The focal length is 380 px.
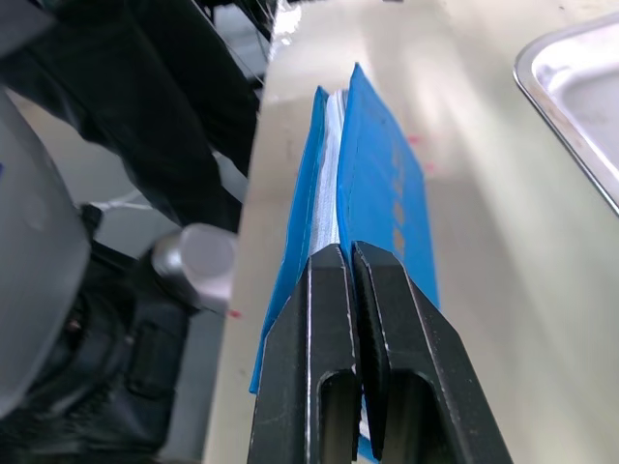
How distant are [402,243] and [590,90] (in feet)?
0.60

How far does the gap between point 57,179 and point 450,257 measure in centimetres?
23.7

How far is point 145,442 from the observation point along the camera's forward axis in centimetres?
30.7

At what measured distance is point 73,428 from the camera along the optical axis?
0.28 meters

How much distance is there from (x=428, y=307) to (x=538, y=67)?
256 mm

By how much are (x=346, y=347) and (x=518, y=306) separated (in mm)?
152

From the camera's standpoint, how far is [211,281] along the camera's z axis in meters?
0.41

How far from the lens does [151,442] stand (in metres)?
0.31

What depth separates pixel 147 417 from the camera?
1.007 ft

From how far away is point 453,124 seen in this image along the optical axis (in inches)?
10.22

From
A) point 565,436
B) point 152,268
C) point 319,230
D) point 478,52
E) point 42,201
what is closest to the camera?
point 319,230

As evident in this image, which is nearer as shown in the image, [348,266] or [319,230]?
[348,266]

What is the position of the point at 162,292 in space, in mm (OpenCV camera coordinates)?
(-151, 65, 389)

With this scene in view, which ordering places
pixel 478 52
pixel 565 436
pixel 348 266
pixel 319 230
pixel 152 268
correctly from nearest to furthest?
pixel 348 266 → pixel 319 230 → pixel 565 436 → pixel 478 52 → pixel 152 268

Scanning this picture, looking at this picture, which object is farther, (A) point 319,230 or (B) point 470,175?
(B) point 470,175

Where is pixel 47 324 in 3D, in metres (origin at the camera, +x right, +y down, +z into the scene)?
(-0.154, 0.056, 0.221)

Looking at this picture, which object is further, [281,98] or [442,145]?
[281,98]

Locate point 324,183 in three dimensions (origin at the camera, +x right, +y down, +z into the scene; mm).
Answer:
(5, -16, 127)

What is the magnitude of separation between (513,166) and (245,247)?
0.569 feet

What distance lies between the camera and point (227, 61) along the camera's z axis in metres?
0.83

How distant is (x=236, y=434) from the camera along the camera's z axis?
0.600 feet

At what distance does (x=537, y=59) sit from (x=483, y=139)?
0.07 metres

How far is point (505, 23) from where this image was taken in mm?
310
